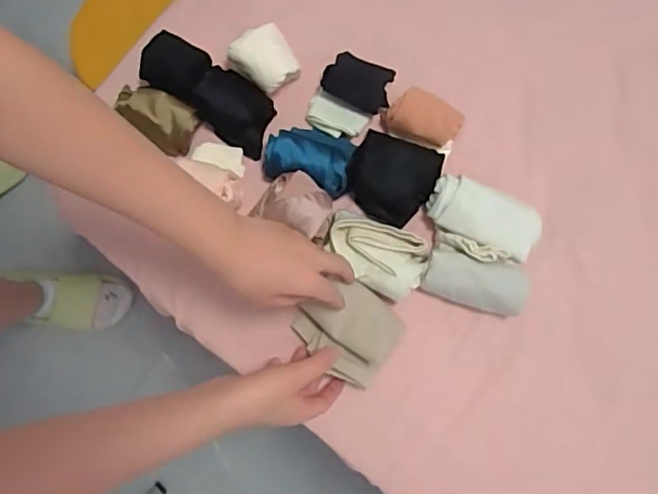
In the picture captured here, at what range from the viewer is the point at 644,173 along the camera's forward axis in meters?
0.73

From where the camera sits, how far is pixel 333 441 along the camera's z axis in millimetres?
600

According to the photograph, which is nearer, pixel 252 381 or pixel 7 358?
pixel 252 381

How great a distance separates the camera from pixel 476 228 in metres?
0.56

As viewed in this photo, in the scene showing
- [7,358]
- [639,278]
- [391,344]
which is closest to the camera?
[391,344]

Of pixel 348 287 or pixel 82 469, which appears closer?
pixel 82 469

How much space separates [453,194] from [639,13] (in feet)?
1.10

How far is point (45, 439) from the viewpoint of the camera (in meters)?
0.39

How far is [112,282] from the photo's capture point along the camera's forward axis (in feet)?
3.70

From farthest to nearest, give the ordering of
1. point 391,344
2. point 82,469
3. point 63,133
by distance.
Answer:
point 391,344, point 82,469, point 63,133

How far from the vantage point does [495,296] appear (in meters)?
0.55

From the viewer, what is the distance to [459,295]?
0.55m

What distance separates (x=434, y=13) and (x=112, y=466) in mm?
575

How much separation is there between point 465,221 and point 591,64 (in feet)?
0.95

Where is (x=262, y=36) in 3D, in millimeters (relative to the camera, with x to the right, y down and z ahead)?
(-72, -227, 569)

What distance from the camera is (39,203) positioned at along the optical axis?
115.3cm

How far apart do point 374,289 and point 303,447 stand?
0.70 meters

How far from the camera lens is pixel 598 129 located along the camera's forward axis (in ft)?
2.34

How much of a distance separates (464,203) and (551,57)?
255 mm

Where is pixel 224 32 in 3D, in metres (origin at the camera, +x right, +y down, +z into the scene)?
(-0.121, -0.248, 0.609)

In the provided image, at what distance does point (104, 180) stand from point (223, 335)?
0.923 ft

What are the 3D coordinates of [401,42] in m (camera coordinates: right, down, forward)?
(0.090, -0.255, 0.665)
